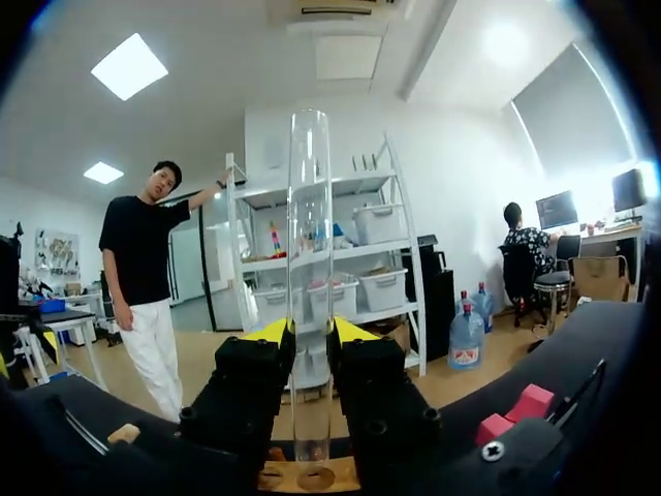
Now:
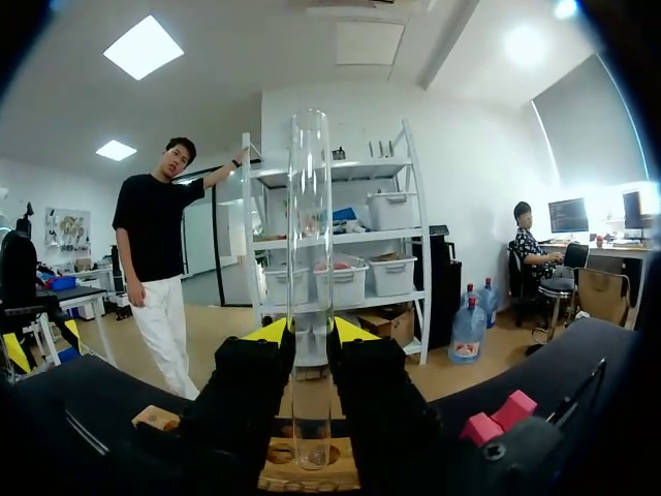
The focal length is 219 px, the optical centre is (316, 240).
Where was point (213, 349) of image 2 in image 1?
[206, 374]
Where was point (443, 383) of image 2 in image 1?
[446, 392]
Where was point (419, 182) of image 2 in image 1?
[405, 192]
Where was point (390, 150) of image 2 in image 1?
[374, 163]
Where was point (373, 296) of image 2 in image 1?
[365, 311]
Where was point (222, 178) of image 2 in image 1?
[208, 199]
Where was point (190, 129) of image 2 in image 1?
[176, 151]
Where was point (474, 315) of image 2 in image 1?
[471, 321]
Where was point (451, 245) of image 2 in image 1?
[441, 254]
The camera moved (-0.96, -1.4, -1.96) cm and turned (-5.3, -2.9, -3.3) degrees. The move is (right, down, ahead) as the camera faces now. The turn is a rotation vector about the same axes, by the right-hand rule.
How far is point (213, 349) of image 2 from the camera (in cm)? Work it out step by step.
Match in image 1: (206, 374)
Lens distortion: too large to triangulate
Estimated depth ≈ 177.5 cm
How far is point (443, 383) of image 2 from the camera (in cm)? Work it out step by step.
Match in image 1: (446, 392)
Lens distortion: too large to triangulate
Estimated depth ≈ 98.3 cm
